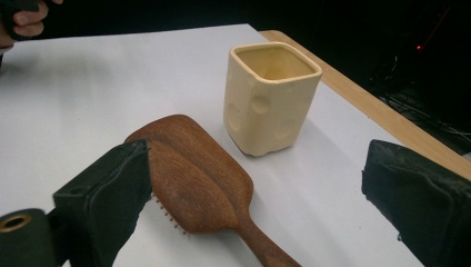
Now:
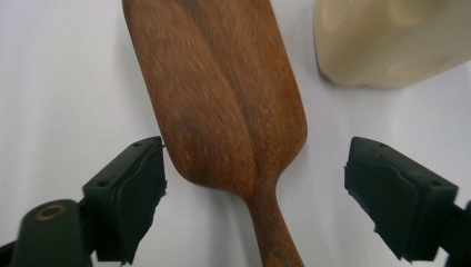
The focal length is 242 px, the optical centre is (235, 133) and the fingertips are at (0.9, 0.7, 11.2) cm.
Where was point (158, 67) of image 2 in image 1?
[155, 174]
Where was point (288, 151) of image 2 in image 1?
[246, 191]
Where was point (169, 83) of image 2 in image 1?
[165, 179]
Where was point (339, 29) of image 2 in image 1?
[241, 128]
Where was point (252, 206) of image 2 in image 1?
[241, 230]
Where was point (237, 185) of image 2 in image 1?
[226, 220]
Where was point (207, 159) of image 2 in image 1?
[202, 211]
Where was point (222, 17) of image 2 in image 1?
[182, 139]
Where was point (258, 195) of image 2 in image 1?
[241, 221]
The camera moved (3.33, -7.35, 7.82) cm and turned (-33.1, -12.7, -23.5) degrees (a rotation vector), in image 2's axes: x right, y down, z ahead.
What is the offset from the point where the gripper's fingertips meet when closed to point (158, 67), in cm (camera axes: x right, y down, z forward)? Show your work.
Match in image 1: (155, 174)
Lens distortion: small
Corrected for the turn = (155, 174) rotated by (33.1, 12.7, 23.5) degrees = (226, 5)
Parallax in x = 226 - 158 = 68 px
Pixels from centre = 226 - 235 = -9 px
Depth = (focal length · move right - pixels from centre · move ahead) / parallax = (242 · 3.33 - (-9) · 7.82) / 68 = (805.86 - (-70.38)) / 68 = 876.24 / 68 = 12.9 cm
Right of the camera = (x - centre x) · depth / focal length = (158 - 235) · 12.9 / 242 = -4.1 cm
Down from the camera = (y - centre y) · depth / focal length = (67 - 133) · 12.9 / 242 = -3.5 cm
Offset = (right, down, depth) - fingertips = (-4.1, -3.5, 12.9) - (0.9, 0.7, 11.2) = (-5.0, -4.2, 1.7) cm
Between the fingers? no
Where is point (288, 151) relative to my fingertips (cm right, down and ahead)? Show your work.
Match in image 1: (246, 191)
Lens distortion: small
Corrected for the turn = (246, 191) rotated by (33.1, 12.7, 23.5) degrees = (307, 61)
Parallax in y = 61 - 151 = -90 px
Pixels from centre = 61 - 133 = -72 px
Depth = (focal length · move down - pixels from centre · move ahead) / parallax = (242 · (-7.35) - (-72) · 7.82) / (-90) = (-1778.7 - (-563.04)) / (-90) = -1215.66 / (-90) = 13.5 cm
Right of the camera = (x - centre x) · depth / focal length = (288 - 235) · 13.5 / 242 = 3.0 cm
Down from the camera = (y - centre y) · depth / focal length = (151 - 133) · 13.5 / 242 = 1.0 cm
Offset = (right, down, depth) - fingertips = (3.0, 1.0, 13.5) - (0.9, 0.7, 11.2) = (2.1, 0.3, 2.3) cm
Between the fingers? no
